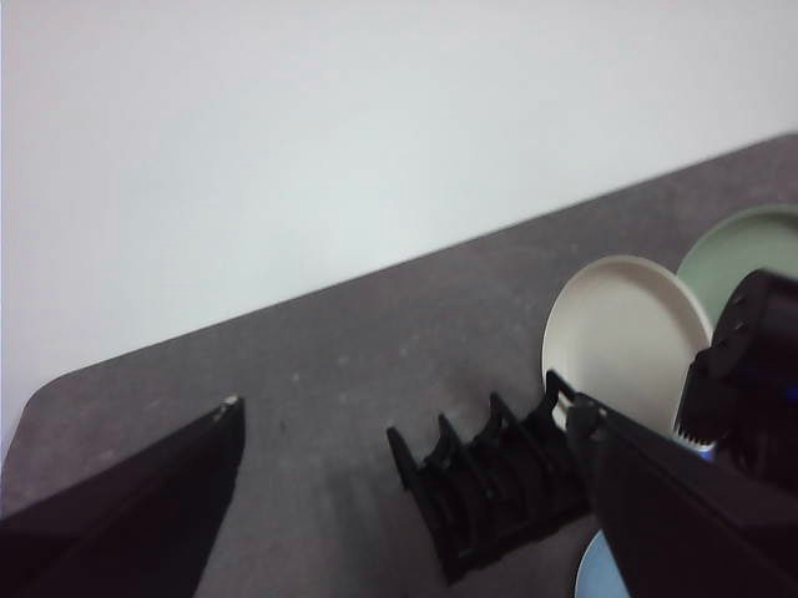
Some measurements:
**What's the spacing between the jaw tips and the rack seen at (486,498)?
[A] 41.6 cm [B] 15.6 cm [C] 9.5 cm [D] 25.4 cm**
[A]

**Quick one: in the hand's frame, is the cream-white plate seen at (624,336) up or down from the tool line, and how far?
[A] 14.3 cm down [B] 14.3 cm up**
[A]

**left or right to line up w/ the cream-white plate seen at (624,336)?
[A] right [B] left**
[A]

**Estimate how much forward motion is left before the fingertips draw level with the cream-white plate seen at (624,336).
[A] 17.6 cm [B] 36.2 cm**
[B]

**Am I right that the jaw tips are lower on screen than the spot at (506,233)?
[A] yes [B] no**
[A]

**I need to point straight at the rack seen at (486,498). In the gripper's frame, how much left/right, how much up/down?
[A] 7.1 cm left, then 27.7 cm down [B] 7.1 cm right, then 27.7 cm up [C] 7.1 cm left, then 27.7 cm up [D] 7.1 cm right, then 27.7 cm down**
[D]

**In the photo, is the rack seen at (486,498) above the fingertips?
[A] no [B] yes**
[A]

